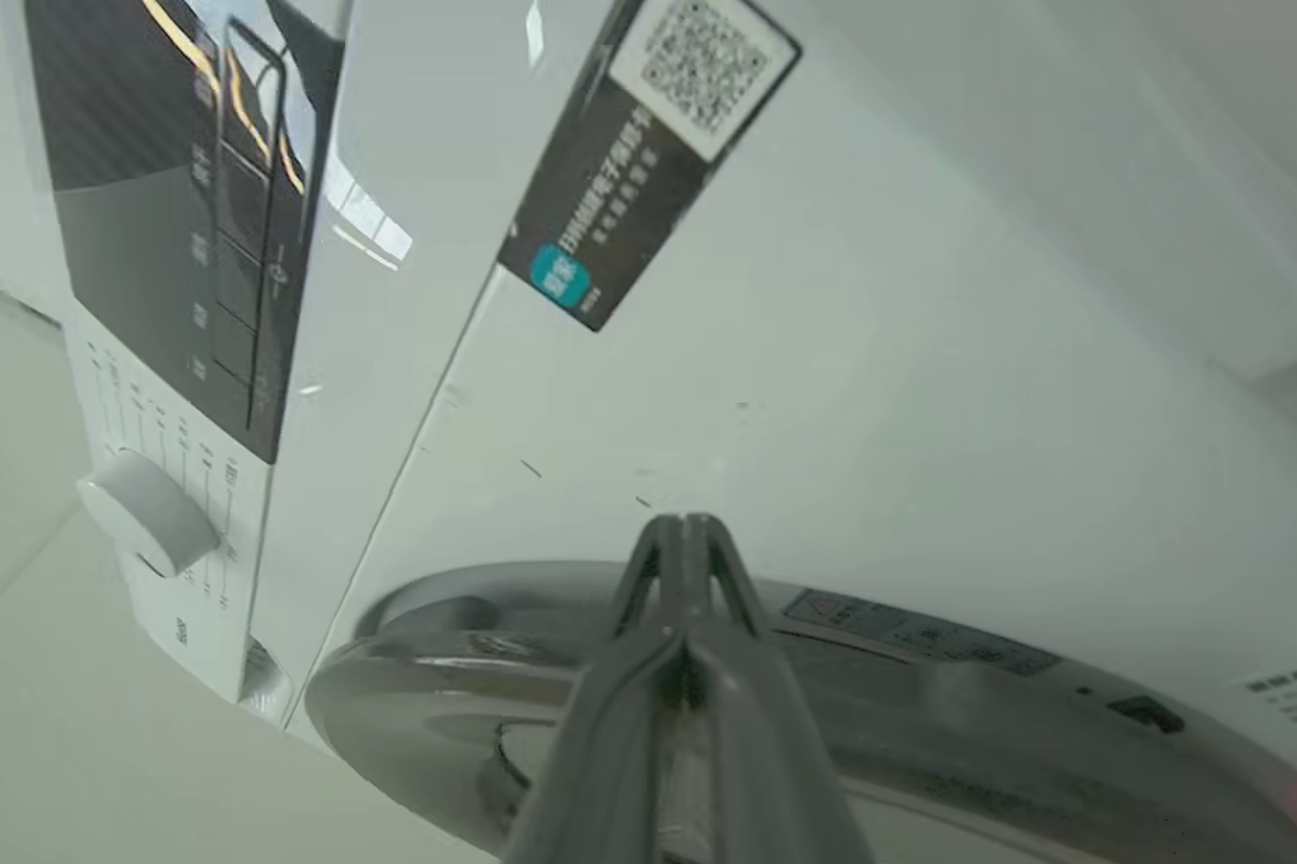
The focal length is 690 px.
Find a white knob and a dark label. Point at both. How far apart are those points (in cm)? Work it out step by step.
White knob: at (147, 513), depth ≈ 29.5 cm
Dark label: at (645, 153), depth ≈ 13.7 cm
Difference across the image ≈ 23.4 cm
Depth difference = 29.5 − 13.7 = 15.8 cm
Distance = √(difference across the image² + depth difference²) = √(23.4² + 15.8²) = 28.2 cm
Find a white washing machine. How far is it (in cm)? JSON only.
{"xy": [906, 393], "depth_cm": 15.2}
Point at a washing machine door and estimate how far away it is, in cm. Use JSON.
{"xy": [974, 757], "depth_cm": 17.8}
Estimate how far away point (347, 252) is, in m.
0.18
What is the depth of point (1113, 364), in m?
0.14
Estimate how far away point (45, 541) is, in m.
1.05
